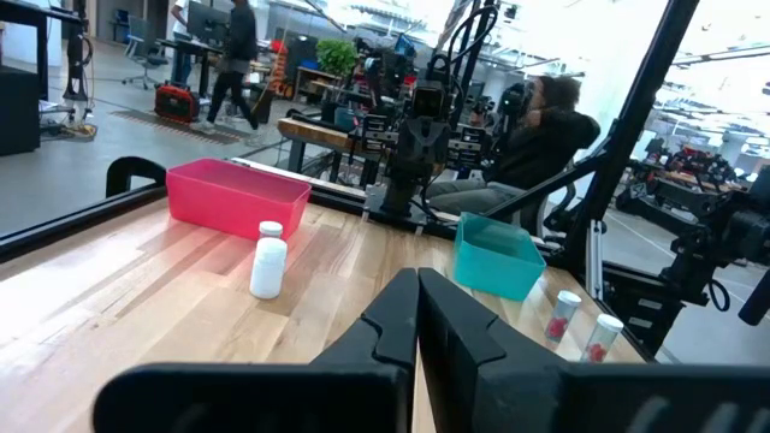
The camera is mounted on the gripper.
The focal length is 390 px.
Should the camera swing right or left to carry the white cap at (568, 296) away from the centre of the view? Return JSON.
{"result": "left"}
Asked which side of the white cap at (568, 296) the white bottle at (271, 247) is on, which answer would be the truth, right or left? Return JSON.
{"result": "left"}
